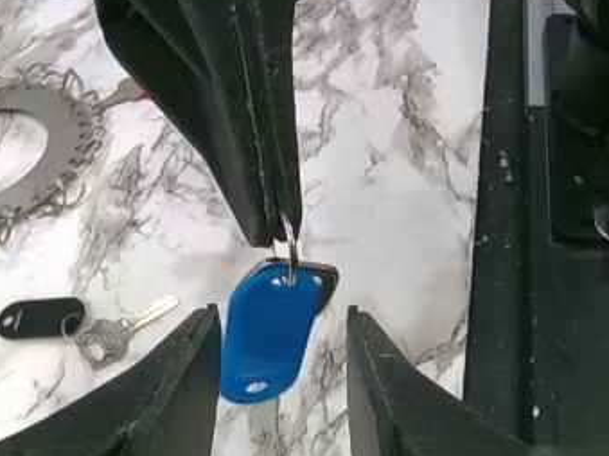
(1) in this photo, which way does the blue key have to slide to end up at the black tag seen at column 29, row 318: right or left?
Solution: Left
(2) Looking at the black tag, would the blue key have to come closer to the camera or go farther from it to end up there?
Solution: Farther
